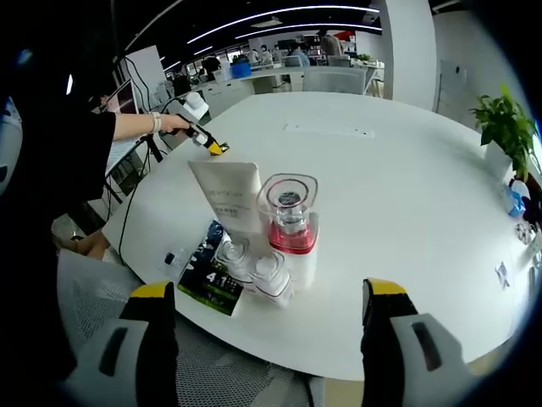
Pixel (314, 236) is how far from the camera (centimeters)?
Approximately 13.6 cm.

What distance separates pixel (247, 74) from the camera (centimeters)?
The depth is 230.1 cm.

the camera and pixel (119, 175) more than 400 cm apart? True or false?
False.

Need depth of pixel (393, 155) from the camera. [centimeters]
Somewhere near 37.4 cm.

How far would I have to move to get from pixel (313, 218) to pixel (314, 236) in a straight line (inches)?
The distance is about 0.6 in.

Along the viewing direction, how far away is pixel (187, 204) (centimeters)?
It's about 38.4 cm away.

